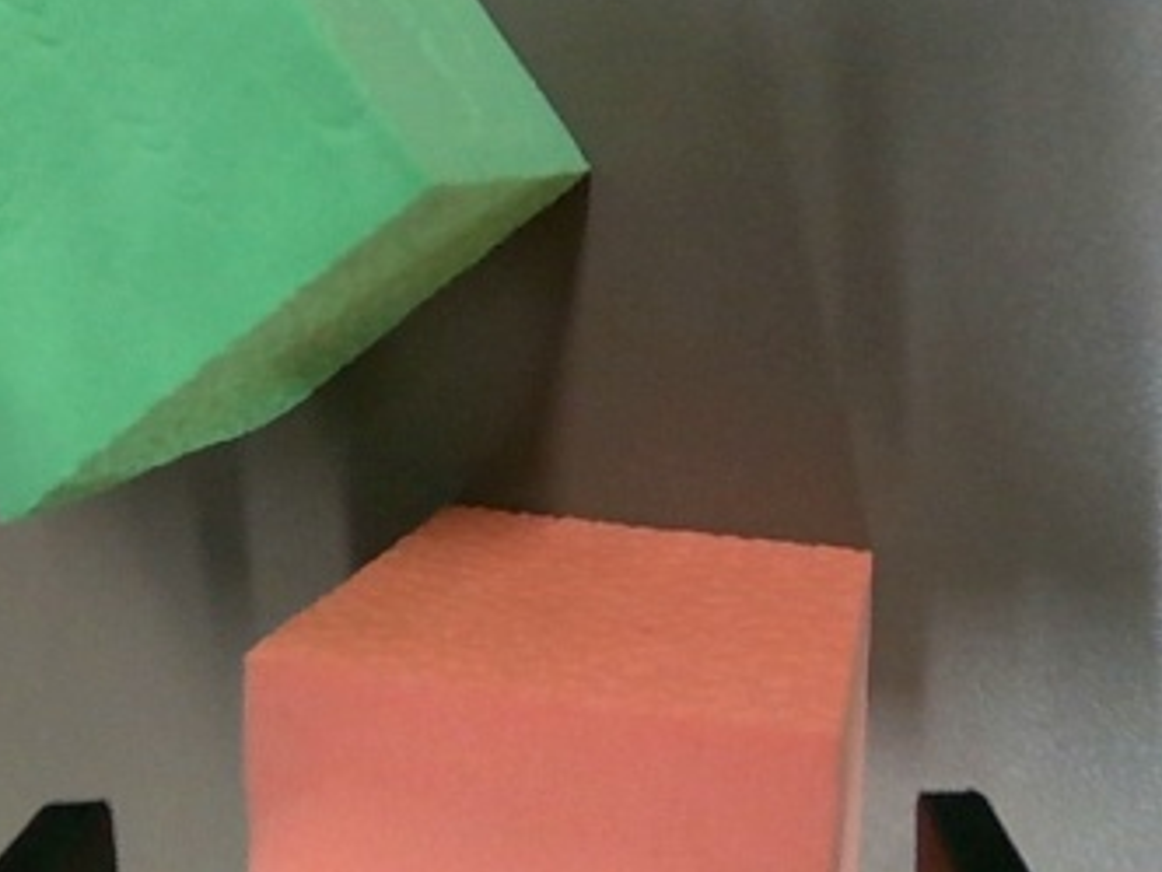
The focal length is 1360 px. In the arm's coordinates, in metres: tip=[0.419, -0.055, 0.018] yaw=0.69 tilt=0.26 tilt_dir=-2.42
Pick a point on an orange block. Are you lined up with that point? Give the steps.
Orange block: at (551, 842)
Going straight down, the gripper lands at: (521, 813)
Offset right in the image ≈ 0.014 m
Offset up in the image ≈ 0.016 m, ignoring height (the point only appears below the landing spot because of the viewpoint)
Image right, in the arm's axes = (cos(yaw), sin(yaw)) = (cos(0.69), sin(0.69)) = (0.771, 0.637)
Image up, in the arm's axes = (-sin(yaw), cos(yaw)) = (-0.637, 0.771)
Move = offset right × image right + offset up × image up = 0.014 × (0.771, 0.637) + 0.016 × (-0.637, 0.771) = (0.001, 0.021) m
Goal = tip + move = (0.419, -0.055) + (0.001, 0.021) = (0.420, -0.034) m
Distance to move = √(0.001² + 0.021²) = 0.021 m
Lined up (within 0.02 m)? 0.021 ≥ 0.02, so no
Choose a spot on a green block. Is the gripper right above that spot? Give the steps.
Green block: at (152, 92)
Going straight down, the gripper lands at: (521, 813)
Offset right in the image ≈ -0.023 m
Offset up in the image ≈ 0.085 m
Image right, in the arm's axes = (cos(yaw), sin(yaw)) = (cos(0.69), sin(0.69)) = (0.771, 0.637)
Image up, in the arm's axes = (-sin(yaw), cos(yaw)) = (-0.637, 0.771)
Move = offset right × image right + offset up × image up = -0.023 × (0.771, 0.637) + 0.085 × (-0.637, 0.771) = (-0.072, 0.051) m
Goal = tip + move = (0.419, -0.055) + (-0.072, 0.051) = (0.347, -0.004) m
Distance to move = √((-0.072)² + 0.051²) = 0.088 m
Lined up (within 0.02 m)? 0.088 ≥ 0.02, so no
